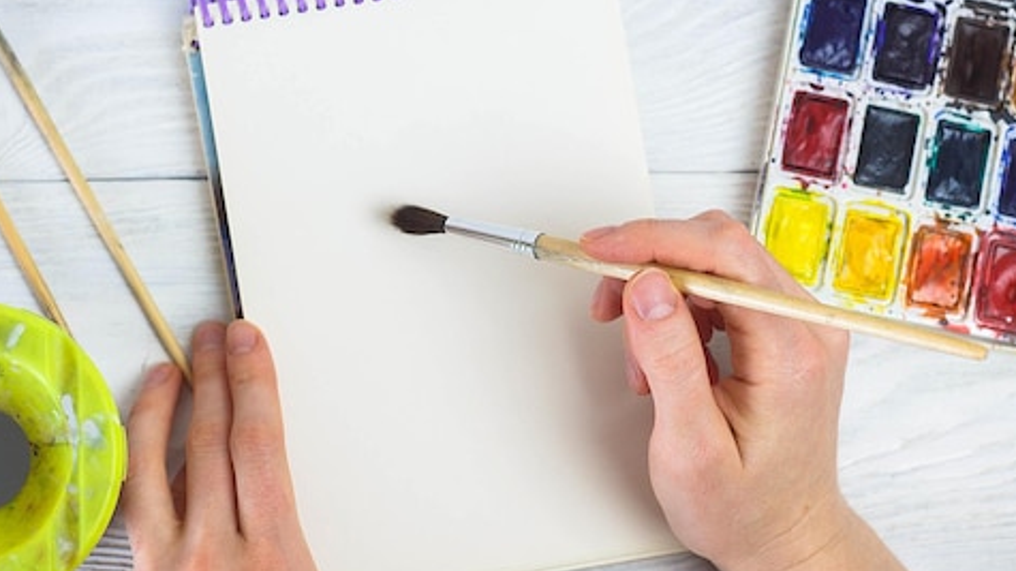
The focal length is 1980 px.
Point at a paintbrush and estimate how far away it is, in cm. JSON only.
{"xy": [687, 283], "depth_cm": 61.6}
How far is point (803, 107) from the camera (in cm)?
69.3
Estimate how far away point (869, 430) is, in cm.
70.5
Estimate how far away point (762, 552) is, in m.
0.66
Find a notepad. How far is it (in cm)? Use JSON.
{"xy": [437, 326], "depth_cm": 68.3}
